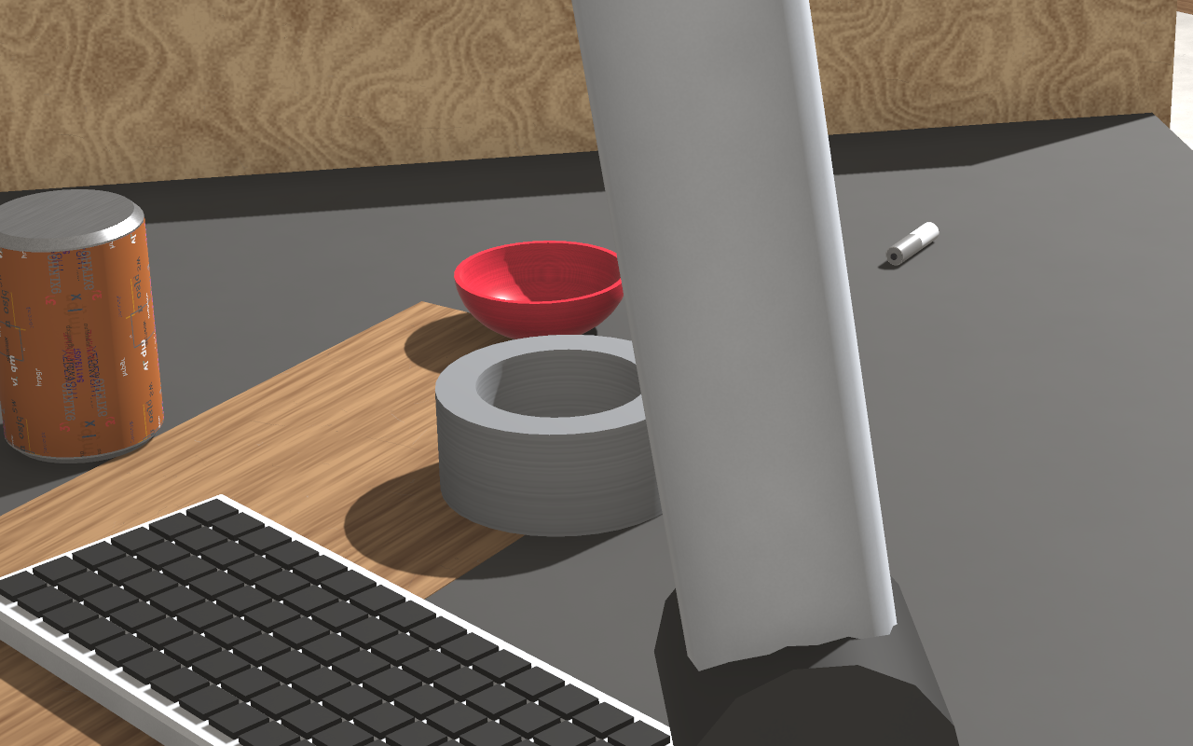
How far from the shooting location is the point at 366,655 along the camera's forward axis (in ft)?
3.455

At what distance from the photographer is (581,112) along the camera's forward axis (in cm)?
165.0

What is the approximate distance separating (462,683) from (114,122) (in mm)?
681

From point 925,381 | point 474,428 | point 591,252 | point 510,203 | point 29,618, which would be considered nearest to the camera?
point 29,618

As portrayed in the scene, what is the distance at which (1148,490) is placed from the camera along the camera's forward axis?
3.960 feet

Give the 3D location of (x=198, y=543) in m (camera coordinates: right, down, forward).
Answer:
(-0.166, 0.071, 1.146)

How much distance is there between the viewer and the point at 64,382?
1243mm

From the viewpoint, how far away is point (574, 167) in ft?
5.359

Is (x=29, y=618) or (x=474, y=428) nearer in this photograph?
(x=29, y=618)

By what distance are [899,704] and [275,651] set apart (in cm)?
38.9

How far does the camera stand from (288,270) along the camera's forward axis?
58.53 inches

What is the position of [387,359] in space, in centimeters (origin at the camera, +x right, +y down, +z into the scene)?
(-10.4, -0.7, 136.7)

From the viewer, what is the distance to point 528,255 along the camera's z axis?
142.6 centimetres

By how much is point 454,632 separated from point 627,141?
1.378ft

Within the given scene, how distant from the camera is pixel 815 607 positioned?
28.64 inches

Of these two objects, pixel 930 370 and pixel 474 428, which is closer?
pixel 474 428

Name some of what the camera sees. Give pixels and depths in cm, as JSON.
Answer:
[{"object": "keyboard", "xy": [285, 646], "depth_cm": 106.1}, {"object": "can", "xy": [76, 327], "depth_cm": 123.4}]

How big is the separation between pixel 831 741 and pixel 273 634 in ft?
1.288
